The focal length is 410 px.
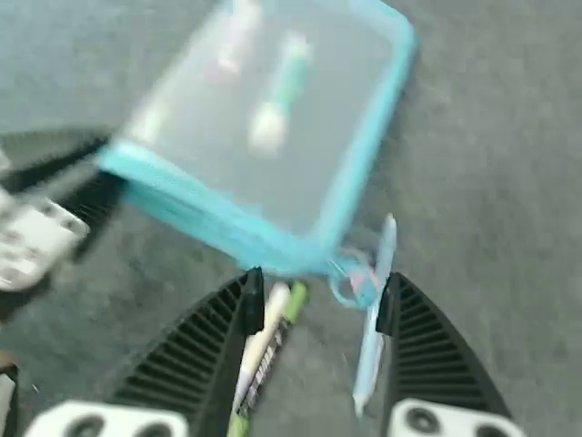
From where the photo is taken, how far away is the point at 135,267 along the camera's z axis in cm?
28.5

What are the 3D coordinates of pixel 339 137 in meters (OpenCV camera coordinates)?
(0.027, -0.055, 0.275)

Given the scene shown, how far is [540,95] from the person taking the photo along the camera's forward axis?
30.8 centimetres

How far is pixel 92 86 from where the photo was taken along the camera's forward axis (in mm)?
288

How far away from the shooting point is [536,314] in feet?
0.985

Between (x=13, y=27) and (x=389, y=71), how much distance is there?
26.9 cm

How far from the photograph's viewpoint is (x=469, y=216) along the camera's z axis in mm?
300

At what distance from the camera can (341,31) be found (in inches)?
11.75

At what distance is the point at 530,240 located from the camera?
11.89 inches

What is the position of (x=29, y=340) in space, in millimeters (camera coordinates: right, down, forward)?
(-183, 83, 279)

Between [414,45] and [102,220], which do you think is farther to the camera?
[414,45]

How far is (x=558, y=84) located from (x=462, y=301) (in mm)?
179

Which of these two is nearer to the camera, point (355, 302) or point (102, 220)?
point (102, 220)

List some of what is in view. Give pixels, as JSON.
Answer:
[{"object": "blue pen", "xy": [372, 329]}]

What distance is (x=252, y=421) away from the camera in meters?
0.286

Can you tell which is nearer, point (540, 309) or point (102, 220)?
point (102, 220)

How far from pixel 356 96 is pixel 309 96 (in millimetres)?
36

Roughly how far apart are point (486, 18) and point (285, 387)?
30.7 cm
